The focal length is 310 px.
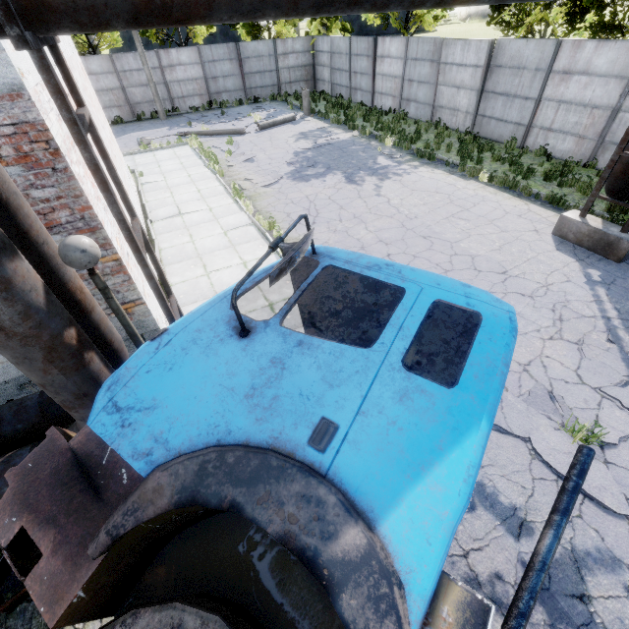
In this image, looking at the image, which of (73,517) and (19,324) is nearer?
(73,517)

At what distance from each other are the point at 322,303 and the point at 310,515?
238cm

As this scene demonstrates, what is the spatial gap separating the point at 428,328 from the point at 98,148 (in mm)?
3582

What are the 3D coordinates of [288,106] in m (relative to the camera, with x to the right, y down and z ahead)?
(-1.93, -15.37, 23.25)

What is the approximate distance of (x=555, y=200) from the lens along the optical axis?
10.0 metres

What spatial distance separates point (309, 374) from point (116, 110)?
2890 cm

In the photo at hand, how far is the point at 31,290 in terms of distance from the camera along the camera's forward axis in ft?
8.34

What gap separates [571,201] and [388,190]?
588 centimetres

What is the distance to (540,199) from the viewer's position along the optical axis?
10.5 metres

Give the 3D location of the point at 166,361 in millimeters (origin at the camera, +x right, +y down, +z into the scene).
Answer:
(-1054, 333, 2240)

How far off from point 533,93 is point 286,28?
75.9 ft

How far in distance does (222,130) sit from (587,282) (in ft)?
62.5

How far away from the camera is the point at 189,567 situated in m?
1.86

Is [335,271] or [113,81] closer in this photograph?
[335,271]

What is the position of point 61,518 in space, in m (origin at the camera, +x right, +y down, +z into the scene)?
(-1.36, 1.10, 1.70)

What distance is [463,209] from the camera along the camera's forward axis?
10.2 meters

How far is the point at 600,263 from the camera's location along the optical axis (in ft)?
25.6

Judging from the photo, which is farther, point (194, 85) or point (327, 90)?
point (327, 90)

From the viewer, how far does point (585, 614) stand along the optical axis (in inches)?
133

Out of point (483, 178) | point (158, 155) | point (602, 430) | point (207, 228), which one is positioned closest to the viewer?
point (602, 430)

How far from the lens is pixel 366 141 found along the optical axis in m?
16.3

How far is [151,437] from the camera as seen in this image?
74.9 inches

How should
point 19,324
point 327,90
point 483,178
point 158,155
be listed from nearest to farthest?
1. point 19,324
2. point 483,178
3. point 158,155
4. point 327,90
